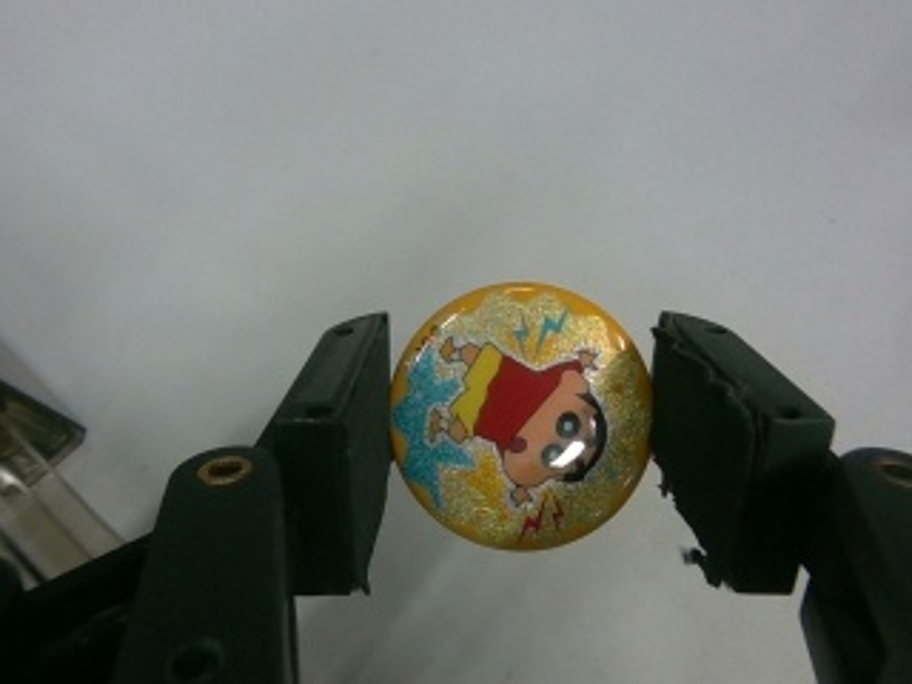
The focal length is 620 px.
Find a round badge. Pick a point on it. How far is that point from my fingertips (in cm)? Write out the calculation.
Where the fingertips would meet: pixel (521, 377), depth: about 11.2 cm
Round badge: pixel (520, 394), depth: about 8.9 cm
Forward = object depth - fingertip depth = 8.9 - 11.2 = -2.3 cm
Right of the fingertips: about -0.2 cm
Down from the fingertips: about 0.1 cm
Distance = sqrt(forward^2 + right^2 + down^2) = sqrt((-2.3)^2 + (-0.2)^2 + 0.1^2) = 2.3 cm
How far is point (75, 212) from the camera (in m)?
0.187
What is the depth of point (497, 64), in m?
0.228
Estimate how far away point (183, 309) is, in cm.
17.7
